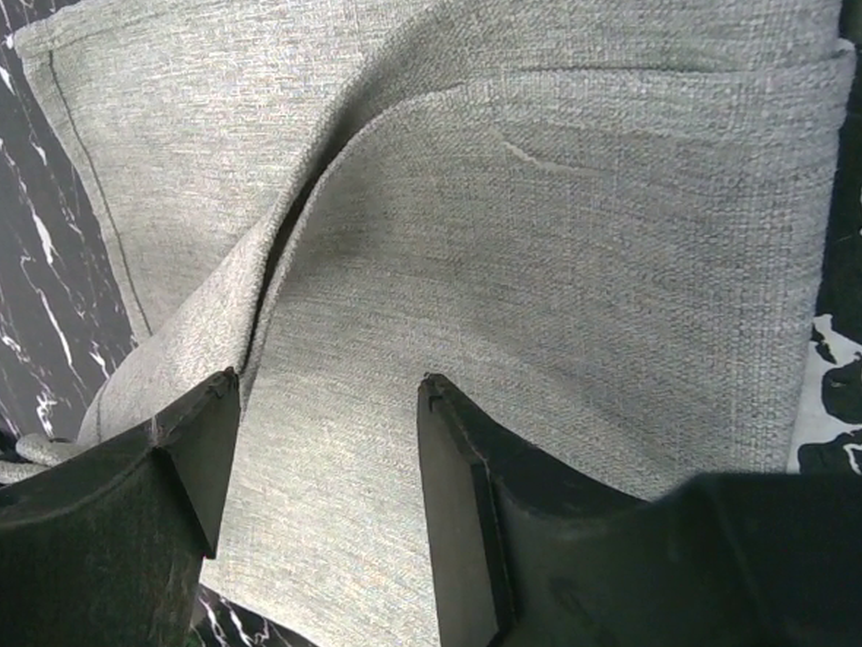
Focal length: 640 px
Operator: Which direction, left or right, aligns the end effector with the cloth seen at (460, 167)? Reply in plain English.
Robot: Should be right.
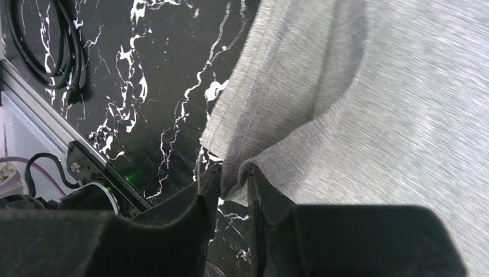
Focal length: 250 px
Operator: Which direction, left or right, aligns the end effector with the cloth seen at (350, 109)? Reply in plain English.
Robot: Should be right.
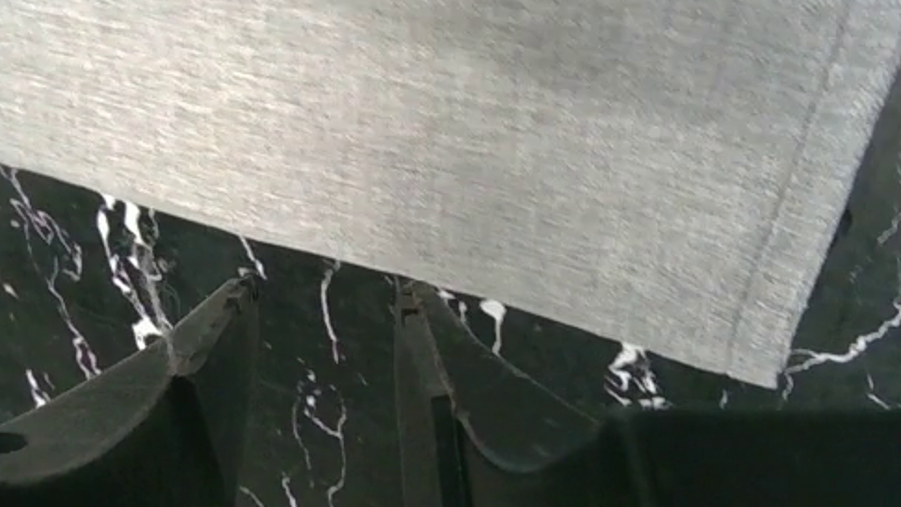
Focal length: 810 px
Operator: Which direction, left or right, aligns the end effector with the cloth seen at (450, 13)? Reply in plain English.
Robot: Should be right.
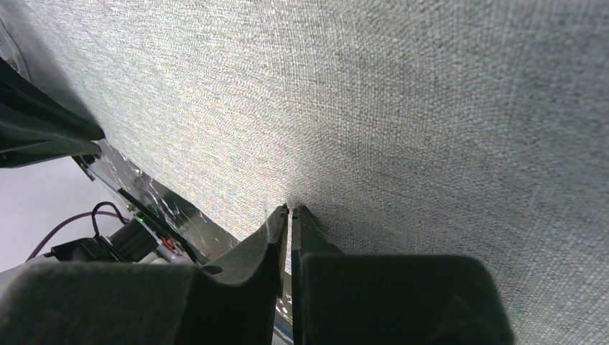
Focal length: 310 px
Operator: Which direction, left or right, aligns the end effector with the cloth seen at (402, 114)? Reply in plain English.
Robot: Should be right.
